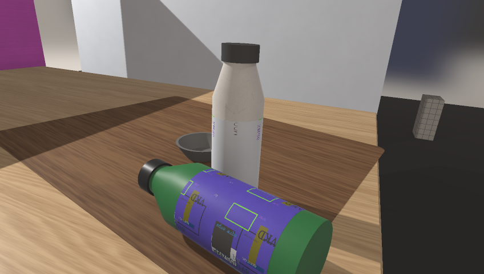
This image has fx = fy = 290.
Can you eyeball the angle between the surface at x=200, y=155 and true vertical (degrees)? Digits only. 33
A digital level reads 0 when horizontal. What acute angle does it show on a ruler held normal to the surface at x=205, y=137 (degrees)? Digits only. 32
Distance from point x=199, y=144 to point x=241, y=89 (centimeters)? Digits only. 17.5
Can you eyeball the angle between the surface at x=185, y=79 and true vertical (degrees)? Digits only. 0
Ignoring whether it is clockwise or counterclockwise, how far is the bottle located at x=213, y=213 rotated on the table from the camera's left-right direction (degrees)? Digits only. 39
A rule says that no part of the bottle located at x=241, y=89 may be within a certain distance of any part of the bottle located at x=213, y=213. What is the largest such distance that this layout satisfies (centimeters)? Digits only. 0.4
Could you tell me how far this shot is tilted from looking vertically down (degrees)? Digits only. 69
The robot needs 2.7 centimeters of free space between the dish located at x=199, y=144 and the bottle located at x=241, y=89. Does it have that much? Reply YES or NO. YES
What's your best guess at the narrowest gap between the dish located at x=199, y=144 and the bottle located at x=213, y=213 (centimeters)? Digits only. 6.3
